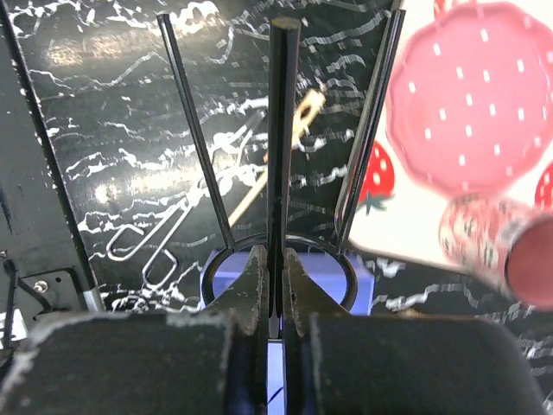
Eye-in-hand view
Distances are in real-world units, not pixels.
Pixel (479,300) from pixel (461,118), distance? I'd say 0.229 meters.
Estimate the camera's range to pixel (308,123). It's about 0.356 meters away.
Is pixel (533,264) nearer the camera than pixel (479,300), or is it the reverse? The nearer one is pixel (533,264).
what's the real distance pixel (416,82) to pixel (187,129) Just about 0.247 meters.
distance from camera to pixel (187,129)? Estimated at 0.362 meters.
